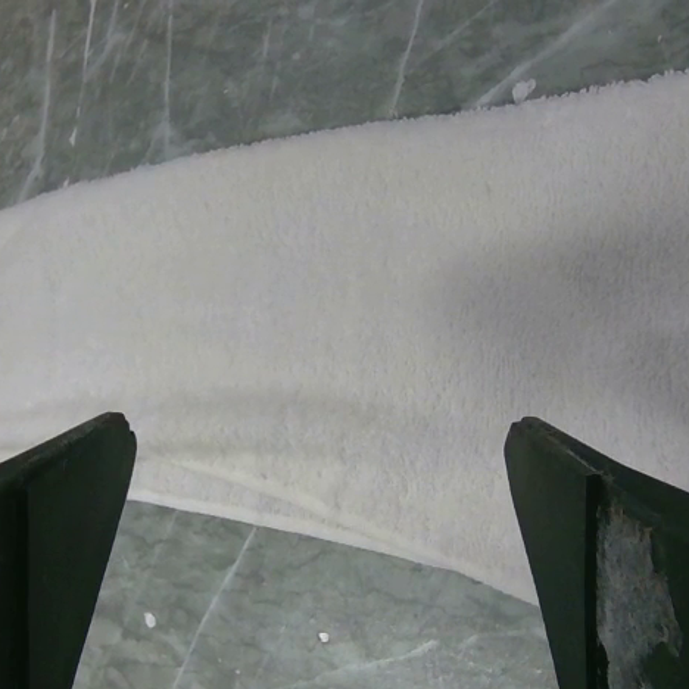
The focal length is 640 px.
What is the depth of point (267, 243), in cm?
26.7
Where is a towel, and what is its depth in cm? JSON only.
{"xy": [636, 261], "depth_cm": 18.7}
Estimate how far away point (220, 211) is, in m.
0.28
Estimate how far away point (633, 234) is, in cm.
18.8
